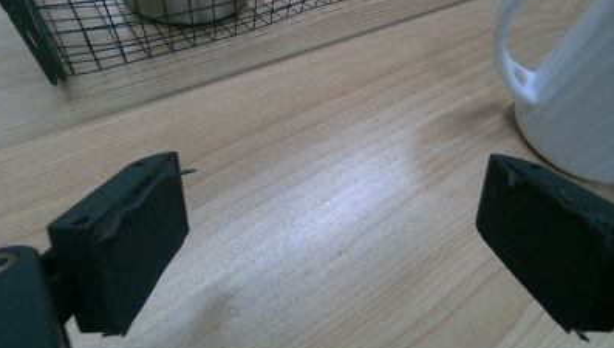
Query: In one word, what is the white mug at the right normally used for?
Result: Drinking
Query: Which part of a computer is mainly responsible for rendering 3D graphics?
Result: The graphics processor (GPU)
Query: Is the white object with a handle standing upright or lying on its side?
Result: It is standing upright.
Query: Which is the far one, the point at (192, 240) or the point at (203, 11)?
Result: the point at (203, 11)
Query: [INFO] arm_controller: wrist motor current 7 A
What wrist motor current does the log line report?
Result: The log line reports a wrist motor current of 7 A.
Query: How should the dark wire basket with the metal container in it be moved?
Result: Lift it slowly and keep it level so the container doesn't tip over.
